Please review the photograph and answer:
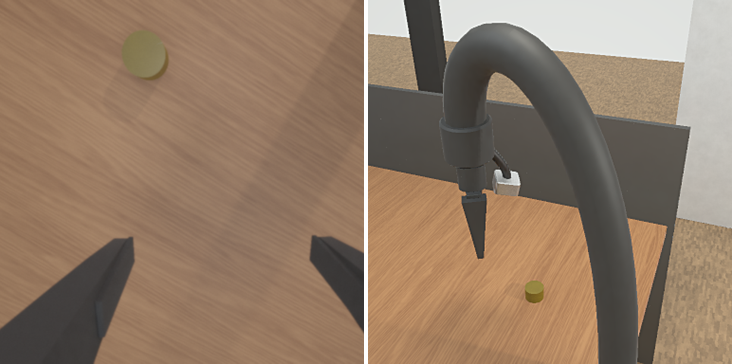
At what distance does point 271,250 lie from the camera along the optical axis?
1.037 ft

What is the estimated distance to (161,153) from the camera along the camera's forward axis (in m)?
0.299

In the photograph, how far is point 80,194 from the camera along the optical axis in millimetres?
316

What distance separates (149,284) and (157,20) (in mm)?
281

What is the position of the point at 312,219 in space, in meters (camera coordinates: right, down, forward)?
(0.143, 0.041, 0.304)

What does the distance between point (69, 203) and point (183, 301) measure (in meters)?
0.174

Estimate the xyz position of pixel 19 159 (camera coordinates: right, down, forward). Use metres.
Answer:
(-0.173, -0.024, 0.312)

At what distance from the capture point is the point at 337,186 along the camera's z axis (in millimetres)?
293

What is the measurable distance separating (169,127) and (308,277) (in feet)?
0.756

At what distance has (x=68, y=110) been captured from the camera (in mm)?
296

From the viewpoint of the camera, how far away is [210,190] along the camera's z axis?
30.5cm

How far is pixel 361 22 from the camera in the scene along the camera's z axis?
10.08 inches

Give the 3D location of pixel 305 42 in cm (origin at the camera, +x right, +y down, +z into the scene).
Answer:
(11.6, -13.1, 26.4)

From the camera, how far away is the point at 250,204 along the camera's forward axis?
0.305 metres

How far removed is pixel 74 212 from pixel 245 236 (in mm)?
192

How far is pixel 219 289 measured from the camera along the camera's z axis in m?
0.333

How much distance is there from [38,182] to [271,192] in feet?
0.825
